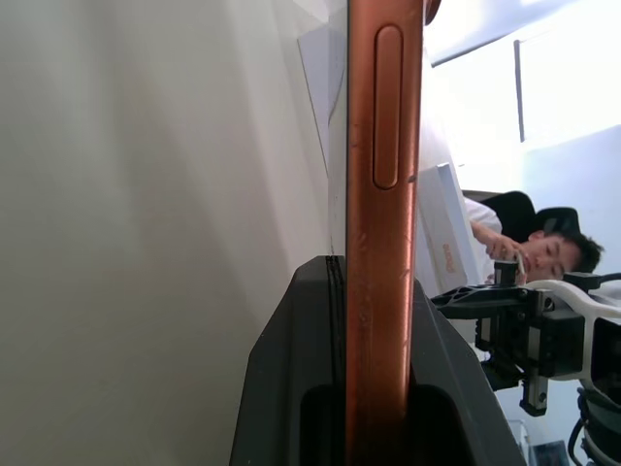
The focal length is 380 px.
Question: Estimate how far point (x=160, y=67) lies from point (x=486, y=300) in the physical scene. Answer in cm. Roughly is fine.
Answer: A string stretched from point (x=486, y=300) to point (x=160, y=67) would measure 23 cm.

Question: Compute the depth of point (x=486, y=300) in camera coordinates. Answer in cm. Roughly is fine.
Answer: Seen from the camera, point (x=486, y=300) lies at a depth of 25 cm.

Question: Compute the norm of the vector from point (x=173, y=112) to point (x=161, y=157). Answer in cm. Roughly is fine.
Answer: A straight line from point (x=173, y=112) to point (x=161, y=157) would be 2 cm long.

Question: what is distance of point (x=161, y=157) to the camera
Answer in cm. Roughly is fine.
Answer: Point (x=161, y=157) lies at roughly 11 cm from the camera.

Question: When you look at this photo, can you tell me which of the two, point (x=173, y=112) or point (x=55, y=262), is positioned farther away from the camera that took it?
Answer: Between point (x=55, y=262) and point (x=173, y=112), the one that lies farther from the camera is point (x=173, y=112).

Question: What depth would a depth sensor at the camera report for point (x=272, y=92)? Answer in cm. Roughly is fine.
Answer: In this image, the depth of point (x=272, y=92) is roughly 18 cm.

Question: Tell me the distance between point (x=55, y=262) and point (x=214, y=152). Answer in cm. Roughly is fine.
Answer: A string stretched from point (x=55, y=262) to point (x=214, y=152) would measure 7 cm.

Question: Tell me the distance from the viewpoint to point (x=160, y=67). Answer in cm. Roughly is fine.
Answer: In camera coordinates, point (x=160, y=67) has a depth of 12 cm.

